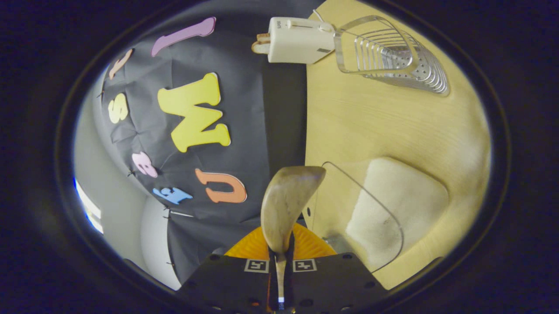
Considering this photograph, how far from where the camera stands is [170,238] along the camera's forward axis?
821mm

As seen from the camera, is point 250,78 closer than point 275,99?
Yes

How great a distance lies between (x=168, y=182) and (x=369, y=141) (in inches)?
42.89

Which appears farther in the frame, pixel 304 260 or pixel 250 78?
pixel 250 78

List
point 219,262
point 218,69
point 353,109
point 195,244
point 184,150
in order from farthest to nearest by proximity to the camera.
point 195,244, point 184,150, point 218,69, point 353,109, point 219,262

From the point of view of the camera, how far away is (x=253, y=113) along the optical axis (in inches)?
20.68

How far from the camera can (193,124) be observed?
51.0 centimetres

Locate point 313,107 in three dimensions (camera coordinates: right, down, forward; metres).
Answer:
(0.148, -0.285, 0.518)

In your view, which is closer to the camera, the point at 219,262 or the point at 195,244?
the point at 219,262

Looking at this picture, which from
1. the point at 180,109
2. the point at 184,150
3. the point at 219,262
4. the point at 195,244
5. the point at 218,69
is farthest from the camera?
the point at 195,244

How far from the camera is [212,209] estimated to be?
98.0 cm

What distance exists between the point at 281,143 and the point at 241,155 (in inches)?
7.78

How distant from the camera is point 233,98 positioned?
1.528 ft

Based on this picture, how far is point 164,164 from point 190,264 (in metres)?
1.054

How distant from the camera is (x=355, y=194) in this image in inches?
13.25

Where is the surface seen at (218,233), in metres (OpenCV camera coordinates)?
(-0.482, 0.598, 1.007)

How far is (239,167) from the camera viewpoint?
28.46 inches

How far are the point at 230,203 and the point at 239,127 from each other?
618 millimetres

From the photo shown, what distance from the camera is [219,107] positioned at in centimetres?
48.1

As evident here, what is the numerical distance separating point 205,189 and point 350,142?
83.7cm

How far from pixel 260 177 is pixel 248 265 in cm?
72.3

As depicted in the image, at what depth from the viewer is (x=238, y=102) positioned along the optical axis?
0.480 m

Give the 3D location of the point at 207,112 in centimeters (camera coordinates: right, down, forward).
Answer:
(-27.8, -26.1, 48.4)
